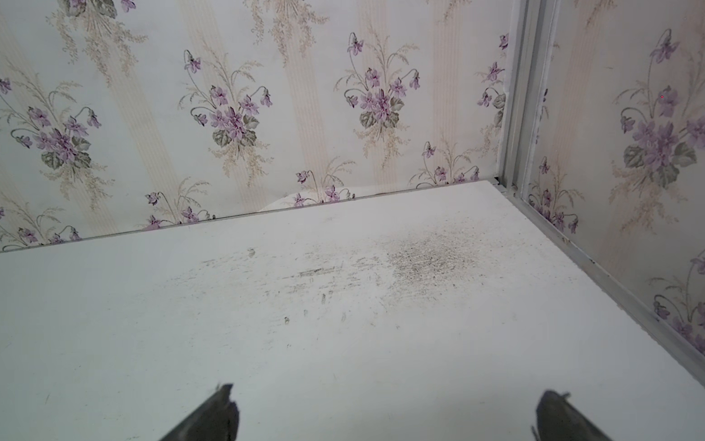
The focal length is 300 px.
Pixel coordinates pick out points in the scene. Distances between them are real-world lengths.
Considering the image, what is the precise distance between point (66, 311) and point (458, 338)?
0.411 meters

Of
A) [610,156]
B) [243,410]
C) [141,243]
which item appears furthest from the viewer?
[141,243]

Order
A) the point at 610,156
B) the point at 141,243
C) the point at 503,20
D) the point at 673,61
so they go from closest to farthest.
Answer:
the point at 673,61 → the point at 610,156 → the point at 503,20 → the point at 141,243

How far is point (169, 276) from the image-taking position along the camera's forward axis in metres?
0.388

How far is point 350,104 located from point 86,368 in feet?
1.319

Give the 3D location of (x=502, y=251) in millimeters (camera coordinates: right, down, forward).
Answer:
(182, 35, 351)

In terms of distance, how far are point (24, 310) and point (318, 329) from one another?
1.107 ft

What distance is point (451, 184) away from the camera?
1.729ft

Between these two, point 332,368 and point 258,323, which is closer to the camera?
point 332,368

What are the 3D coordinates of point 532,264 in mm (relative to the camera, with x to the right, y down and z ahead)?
(204, 46, 326)

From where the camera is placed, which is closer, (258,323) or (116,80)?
(258,323)

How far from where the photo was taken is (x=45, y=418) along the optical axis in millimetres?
246

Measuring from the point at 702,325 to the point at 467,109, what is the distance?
1.185ft

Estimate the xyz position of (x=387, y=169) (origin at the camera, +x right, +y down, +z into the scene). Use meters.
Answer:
(0.062, -0.078, 0.506)

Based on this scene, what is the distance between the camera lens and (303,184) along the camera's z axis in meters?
0.507

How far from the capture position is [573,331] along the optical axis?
0.247 meters

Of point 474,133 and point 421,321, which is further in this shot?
point 474,133

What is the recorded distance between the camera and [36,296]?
38.3 centimetres

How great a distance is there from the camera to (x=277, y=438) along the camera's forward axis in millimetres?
209

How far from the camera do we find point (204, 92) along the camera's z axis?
1.448 feet

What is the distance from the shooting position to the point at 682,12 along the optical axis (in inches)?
9.70

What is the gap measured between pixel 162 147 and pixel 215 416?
0.470 meters

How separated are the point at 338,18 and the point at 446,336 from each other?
0.386m
